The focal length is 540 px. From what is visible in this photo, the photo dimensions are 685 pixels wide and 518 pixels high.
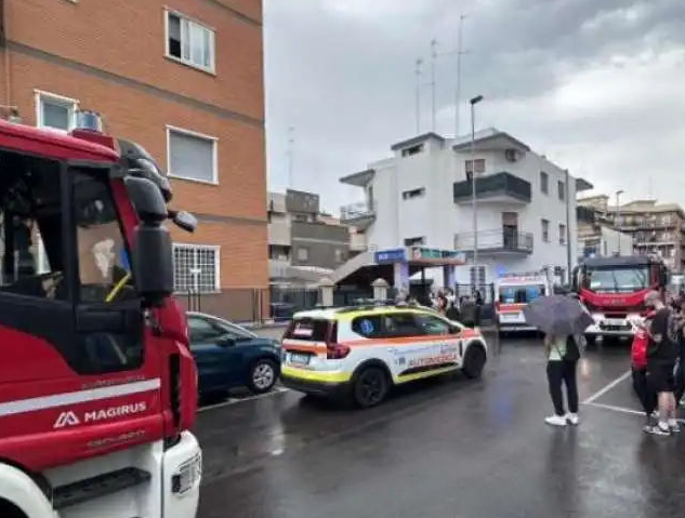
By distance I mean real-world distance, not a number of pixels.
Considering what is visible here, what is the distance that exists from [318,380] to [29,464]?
20.4 feet

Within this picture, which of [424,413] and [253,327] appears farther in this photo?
[253,327]

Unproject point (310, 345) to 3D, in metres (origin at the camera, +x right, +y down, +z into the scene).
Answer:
(-0.54, 1.43, 8.88)

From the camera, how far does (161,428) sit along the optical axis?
122 inches

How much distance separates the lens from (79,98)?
46.3 ft

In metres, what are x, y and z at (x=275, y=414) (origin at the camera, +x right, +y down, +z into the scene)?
(-1.06, 2.47, 8.47)

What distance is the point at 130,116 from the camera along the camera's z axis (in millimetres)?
15231

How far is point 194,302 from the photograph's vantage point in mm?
15571

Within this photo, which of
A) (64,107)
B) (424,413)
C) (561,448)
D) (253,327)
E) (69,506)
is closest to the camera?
(69,506)

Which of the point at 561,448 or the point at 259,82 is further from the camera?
the point at 259,82

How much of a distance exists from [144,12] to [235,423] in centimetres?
1308

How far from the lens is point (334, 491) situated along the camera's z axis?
16.9 ft

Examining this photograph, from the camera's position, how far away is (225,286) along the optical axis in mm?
17081

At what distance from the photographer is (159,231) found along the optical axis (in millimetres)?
2750

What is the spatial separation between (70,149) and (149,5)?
15.3 meters

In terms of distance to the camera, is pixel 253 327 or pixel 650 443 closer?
pixel 650 443

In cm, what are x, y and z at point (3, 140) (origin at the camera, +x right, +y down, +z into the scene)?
(-166, -58, 263)

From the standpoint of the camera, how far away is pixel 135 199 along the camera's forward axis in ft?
9.09

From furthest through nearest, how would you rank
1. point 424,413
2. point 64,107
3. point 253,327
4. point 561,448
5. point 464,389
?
point 253,327
point 64,107
point 464,389
point 424,413
point 561,448

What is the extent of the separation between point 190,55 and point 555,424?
49.7 feet

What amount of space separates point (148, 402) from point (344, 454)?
3776 mm

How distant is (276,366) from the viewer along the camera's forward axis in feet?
34.3

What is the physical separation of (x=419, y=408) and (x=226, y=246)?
34.1 feet
